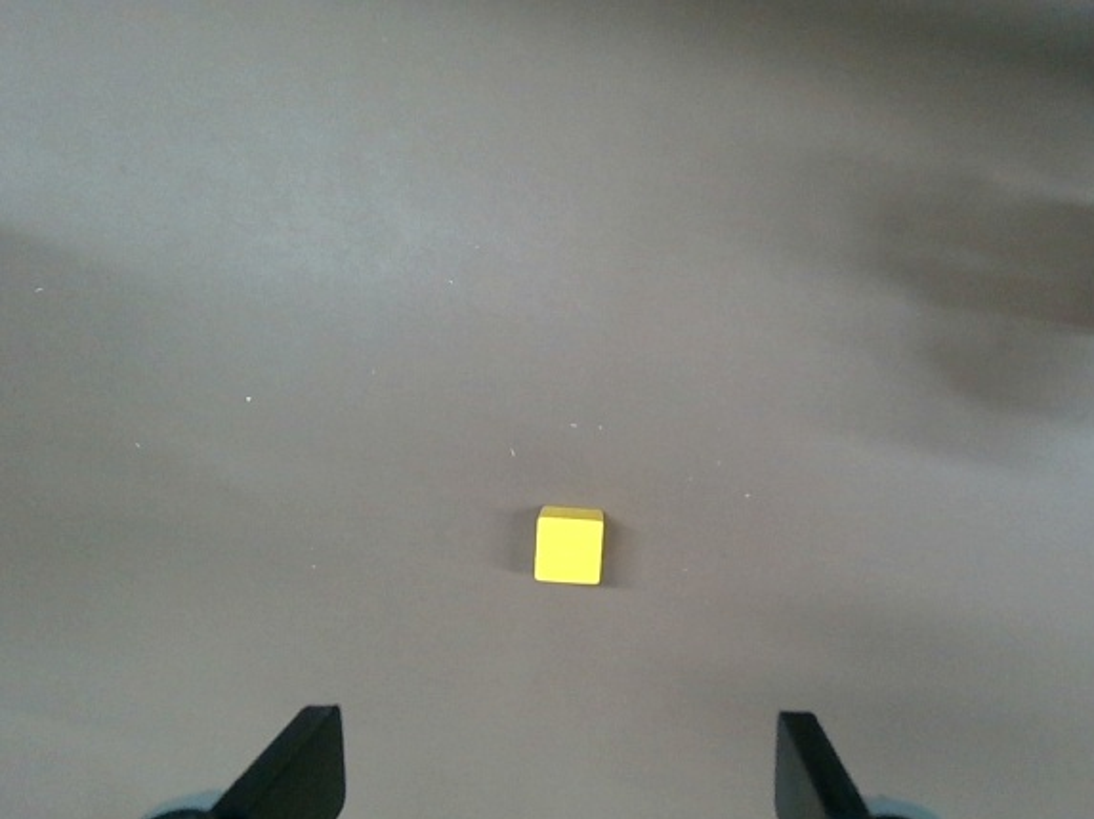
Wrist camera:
> Do you know how wide the yellow block is (cm)? Round it. Say it as you would aloud.
five centimetres
